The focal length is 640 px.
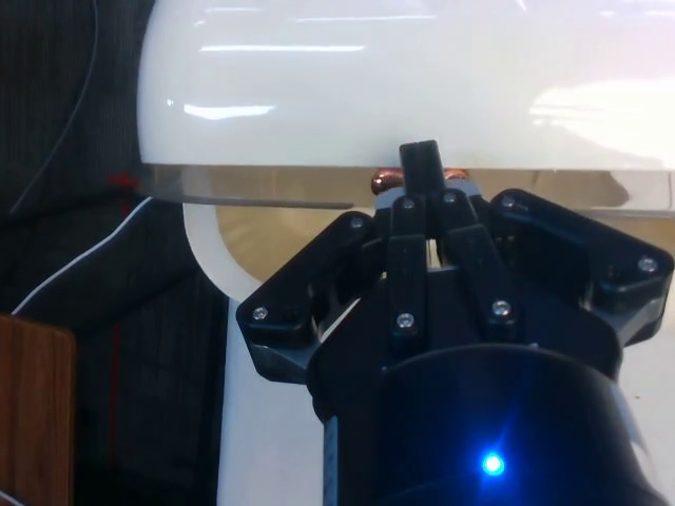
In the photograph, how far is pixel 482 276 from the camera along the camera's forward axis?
15.1 centimetres

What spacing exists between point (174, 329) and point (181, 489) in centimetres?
44.3

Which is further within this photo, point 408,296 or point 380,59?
point 380,59

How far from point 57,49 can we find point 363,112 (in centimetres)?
135.8

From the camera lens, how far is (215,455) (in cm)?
161.8

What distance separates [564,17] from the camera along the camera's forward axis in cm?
25.8

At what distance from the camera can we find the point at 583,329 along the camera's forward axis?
142 millimetres

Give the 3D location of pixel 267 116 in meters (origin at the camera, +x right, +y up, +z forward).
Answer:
(-0.032, 0.066, 0.288)

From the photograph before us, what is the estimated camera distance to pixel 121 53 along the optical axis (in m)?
1.396

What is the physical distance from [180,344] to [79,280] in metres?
0.289

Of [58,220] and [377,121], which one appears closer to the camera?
[377,121]

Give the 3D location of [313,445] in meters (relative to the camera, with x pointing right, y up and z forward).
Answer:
(-0.026, -0.180, 0.639)

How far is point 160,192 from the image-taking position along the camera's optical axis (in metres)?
0.321

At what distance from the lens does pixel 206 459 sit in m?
1.627

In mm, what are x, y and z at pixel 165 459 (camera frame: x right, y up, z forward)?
(-447, -500, 1656)

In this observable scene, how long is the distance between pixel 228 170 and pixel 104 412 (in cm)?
152.5

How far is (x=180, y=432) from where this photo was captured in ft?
5.324

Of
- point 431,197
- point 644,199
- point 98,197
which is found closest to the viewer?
point 431,197

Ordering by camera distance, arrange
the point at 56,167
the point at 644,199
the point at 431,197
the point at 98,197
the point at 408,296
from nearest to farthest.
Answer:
the point at 408,296
the point at 431,197
the point at 644,199
the point at 98,197
the point at 56,167

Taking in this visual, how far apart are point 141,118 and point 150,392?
1406 mm

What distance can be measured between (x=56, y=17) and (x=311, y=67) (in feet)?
4.401

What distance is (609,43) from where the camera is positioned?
0.841ft

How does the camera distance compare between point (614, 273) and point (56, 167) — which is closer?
point (614, 273)
